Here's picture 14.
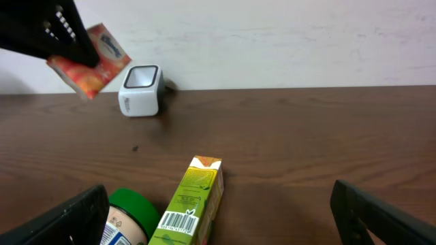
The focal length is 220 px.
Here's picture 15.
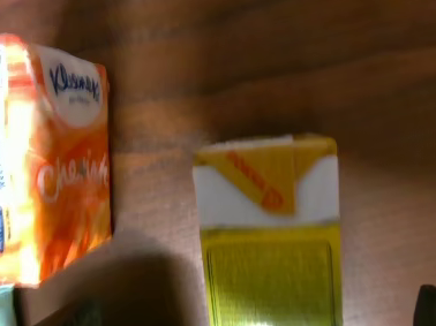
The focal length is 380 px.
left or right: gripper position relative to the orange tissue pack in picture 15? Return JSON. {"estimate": "right"}
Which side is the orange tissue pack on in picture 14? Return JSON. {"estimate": "left"}
